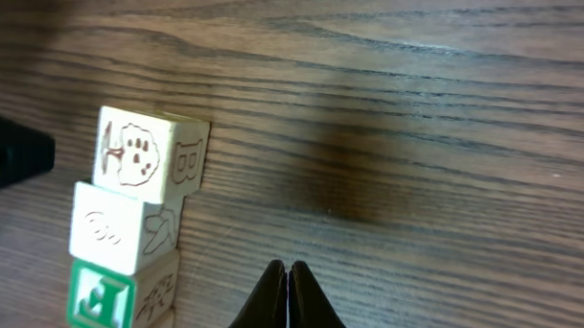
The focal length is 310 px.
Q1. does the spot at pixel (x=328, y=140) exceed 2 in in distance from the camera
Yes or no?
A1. yes

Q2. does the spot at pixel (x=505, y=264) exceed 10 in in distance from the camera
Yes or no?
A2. no

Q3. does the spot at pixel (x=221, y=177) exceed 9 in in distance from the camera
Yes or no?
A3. no

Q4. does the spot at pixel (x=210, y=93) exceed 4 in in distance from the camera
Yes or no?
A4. yes

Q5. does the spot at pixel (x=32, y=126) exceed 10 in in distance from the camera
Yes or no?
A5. no

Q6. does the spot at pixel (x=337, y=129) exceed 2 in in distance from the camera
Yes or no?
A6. yes

